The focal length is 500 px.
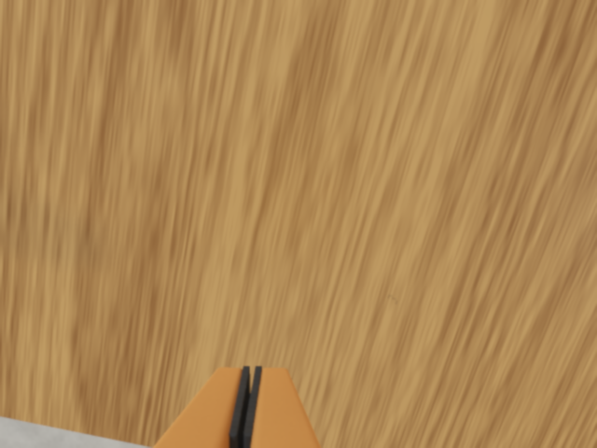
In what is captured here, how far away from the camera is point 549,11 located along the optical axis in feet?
0.398

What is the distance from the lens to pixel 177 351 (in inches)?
6.04

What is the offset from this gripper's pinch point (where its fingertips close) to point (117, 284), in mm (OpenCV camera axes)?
(-44, -17, 41)

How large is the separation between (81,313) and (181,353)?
3.2cm

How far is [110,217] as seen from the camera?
0.141 metres

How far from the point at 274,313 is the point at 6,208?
0.268 feet

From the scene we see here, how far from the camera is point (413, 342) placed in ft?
0.491

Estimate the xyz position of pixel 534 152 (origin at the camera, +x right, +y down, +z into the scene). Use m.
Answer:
(0.062, -0.019, 0.132)

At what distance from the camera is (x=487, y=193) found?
5.32 inches

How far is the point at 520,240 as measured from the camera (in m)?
0.139

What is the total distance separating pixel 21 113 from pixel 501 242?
13.4cm

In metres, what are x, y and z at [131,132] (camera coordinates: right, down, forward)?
(-0.045, -0.024, 0.134)

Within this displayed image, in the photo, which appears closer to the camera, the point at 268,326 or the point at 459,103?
the point at 459,103

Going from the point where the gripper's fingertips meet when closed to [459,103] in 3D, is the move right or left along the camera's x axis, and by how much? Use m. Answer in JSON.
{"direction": "right", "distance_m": 0.051}

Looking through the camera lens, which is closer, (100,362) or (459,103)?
(459,103)

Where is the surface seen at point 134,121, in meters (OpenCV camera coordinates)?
(-0.043, -0.027, 0.133)

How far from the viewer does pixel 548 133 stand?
0.130 metres

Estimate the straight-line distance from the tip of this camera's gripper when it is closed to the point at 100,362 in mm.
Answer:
72

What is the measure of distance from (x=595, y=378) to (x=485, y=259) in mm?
53

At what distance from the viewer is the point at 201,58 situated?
128 millimetres

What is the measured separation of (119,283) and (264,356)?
0.158 feet

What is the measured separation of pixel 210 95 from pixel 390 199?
0.180 ft

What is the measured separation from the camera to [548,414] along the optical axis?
0.155 m
